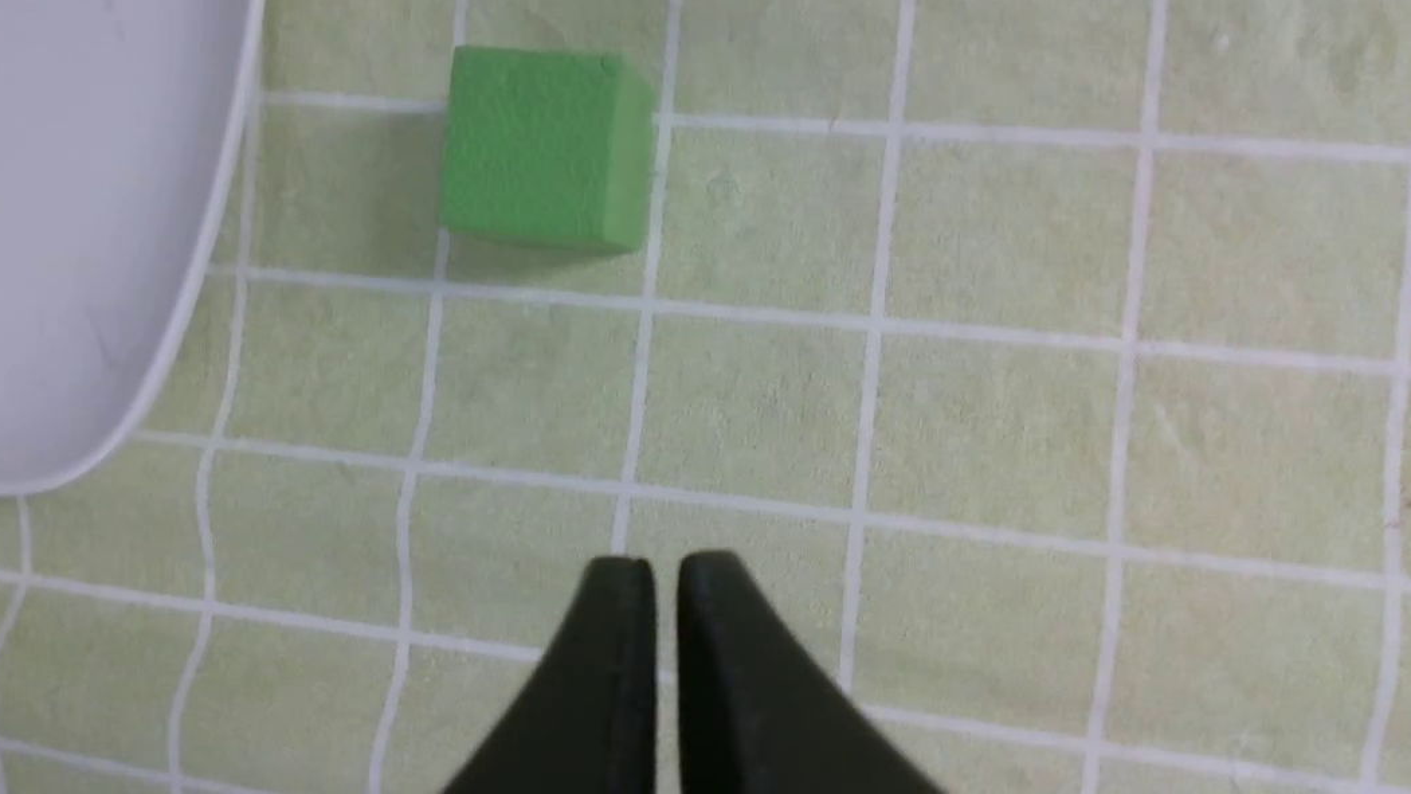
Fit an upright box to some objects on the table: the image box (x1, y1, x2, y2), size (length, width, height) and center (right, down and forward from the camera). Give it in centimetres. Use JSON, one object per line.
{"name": "green cube", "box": [440, 47, 655, 251], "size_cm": [3.6, 3.6, 3.5], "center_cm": [-2.9, -4.7, 24.2]}

